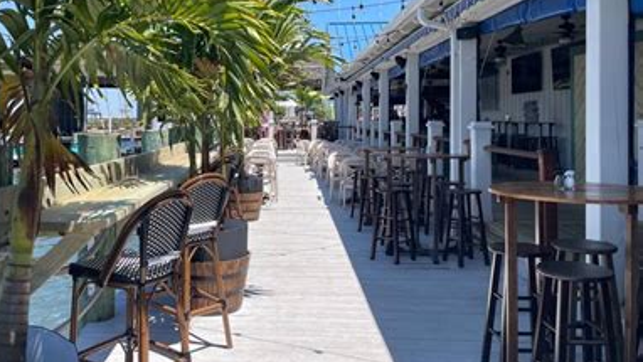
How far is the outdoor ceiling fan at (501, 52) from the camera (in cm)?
965.6
